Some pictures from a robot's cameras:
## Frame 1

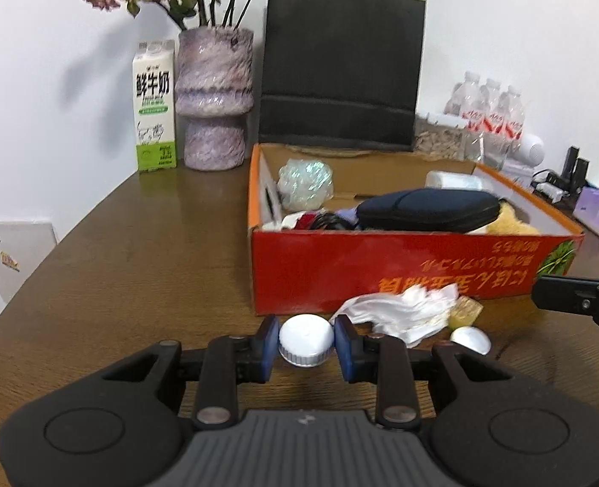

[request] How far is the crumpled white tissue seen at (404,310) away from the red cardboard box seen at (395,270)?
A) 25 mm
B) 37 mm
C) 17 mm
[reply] B
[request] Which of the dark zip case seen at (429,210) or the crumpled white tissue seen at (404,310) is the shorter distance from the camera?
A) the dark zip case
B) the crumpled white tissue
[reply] B
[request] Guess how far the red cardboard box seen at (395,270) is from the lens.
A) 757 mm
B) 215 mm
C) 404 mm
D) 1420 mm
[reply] B
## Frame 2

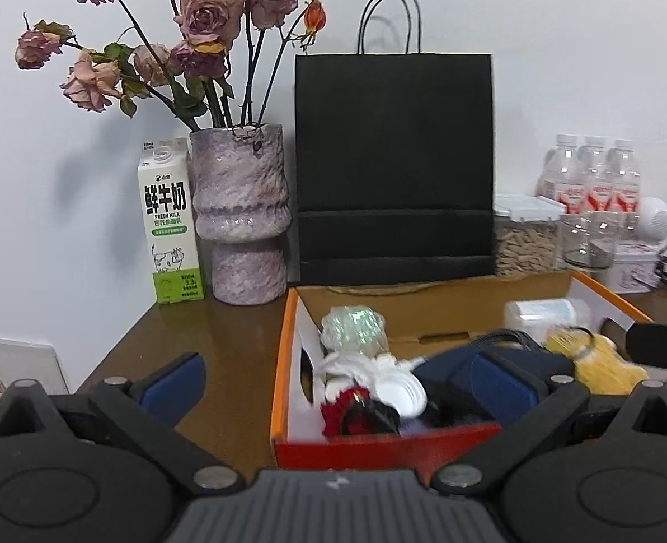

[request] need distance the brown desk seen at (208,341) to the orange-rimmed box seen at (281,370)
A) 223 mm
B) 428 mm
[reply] A
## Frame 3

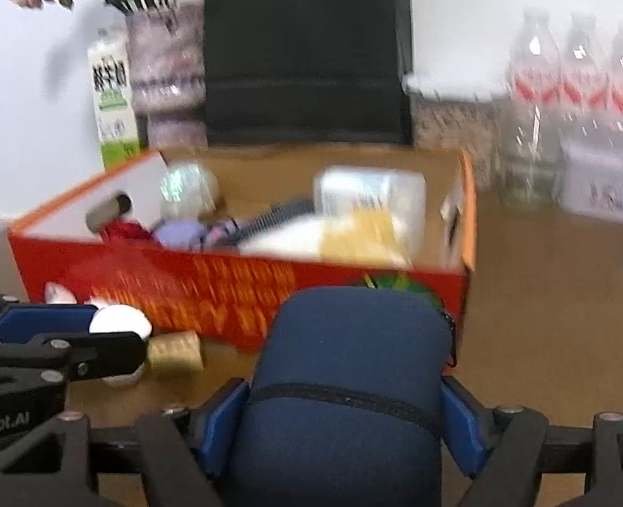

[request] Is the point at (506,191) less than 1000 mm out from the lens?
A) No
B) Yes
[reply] B
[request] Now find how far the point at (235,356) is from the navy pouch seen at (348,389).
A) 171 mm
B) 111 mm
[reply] A
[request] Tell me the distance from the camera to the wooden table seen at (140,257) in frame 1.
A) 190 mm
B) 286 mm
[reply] B
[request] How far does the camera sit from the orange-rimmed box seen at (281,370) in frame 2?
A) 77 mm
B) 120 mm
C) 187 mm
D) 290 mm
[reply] D
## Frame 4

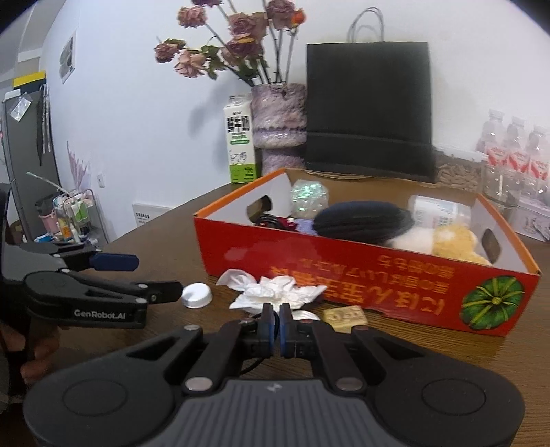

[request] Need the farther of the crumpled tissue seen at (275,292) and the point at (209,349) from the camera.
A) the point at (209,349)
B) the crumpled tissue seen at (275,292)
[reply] B
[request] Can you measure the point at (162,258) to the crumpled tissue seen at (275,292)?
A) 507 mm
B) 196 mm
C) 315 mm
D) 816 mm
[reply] B
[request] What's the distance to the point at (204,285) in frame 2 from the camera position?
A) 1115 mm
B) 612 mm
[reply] B
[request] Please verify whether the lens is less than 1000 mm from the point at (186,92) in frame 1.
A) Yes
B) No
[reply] A
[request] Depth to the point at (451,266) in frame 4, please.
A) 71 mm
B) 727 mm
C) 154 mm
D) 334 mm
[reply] C
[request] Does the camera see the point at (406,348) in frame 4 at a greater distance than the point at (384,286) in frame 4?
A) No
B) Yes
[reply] A
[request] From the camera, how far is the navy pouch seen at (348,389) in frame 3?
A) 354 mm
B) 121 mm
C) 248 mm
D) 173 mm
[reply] B
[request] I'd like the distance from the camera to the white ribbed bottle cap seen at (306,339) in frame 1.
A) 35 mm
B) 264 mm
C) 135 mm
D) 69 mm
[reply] C
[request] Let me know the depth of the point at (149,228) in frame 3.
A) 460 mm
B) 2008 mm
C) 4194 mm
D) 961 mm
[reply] A
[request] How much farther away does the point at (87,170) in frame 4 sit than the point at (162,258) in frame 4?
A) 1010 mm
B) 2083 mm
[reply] A
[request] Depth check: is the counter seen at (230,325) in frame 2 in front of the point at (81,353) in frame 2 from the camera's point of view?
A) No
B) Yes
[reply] B
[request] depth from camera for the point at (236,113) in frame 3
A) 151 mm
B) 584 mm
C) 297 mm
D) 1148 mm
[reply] B
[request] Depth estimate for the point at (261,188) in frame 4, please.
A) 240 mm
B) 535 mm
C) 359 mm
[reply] C
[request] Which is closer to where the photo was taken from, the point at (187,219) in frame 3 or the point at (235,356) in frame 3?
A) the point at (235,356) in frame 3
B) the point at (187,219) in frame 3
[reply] A
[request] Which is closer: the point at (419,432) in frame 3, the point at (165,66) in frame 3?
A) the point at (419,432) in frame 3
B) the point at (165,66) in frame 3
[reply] A
